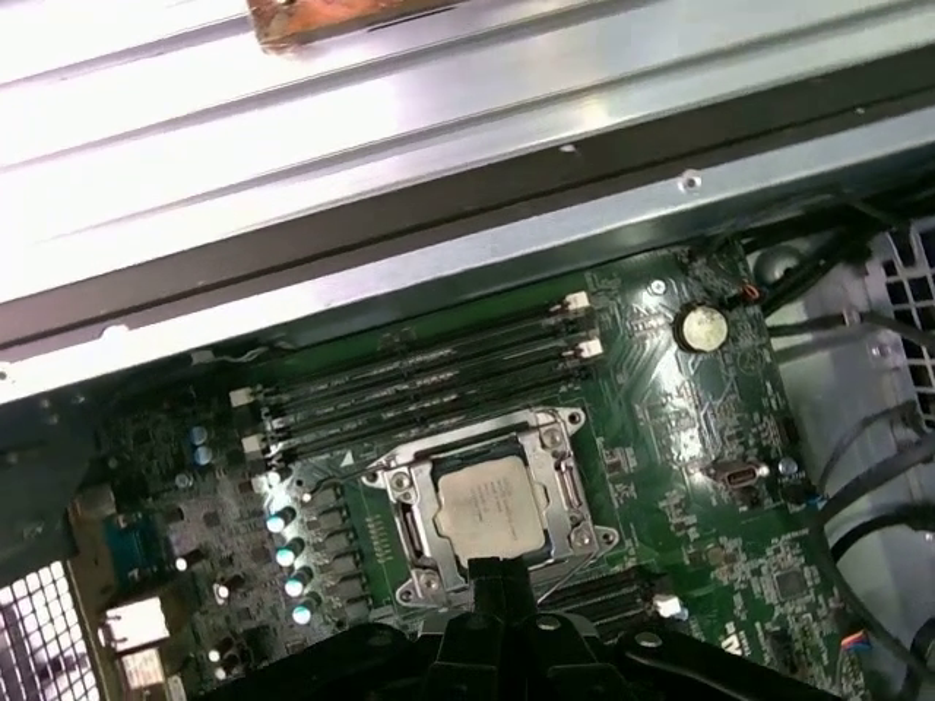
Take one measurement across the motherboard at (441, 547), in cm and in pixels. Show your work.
Real size ≈ 27.9 cm
Opposite edges: (178, 608), (799, 465)
Size in pixels = sqrt((799 - 178)^2 + (608 - 465)^2) = 637 px
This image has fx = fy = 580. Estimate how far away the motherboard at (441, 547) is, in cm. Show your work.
Depth = focal length * real size / size in pixels = 580 * 27.9 / 637 = 25.4 cm
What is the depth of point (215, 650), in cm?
24.9
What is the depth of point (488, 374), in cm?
25.7
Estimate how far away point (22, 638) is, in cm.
19.5
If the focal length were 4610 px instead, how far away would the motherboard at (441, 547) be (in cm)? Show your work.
Depth = focal length * real size / size in pixels = 4610 * 27.9 / 637 = 201.9 cm
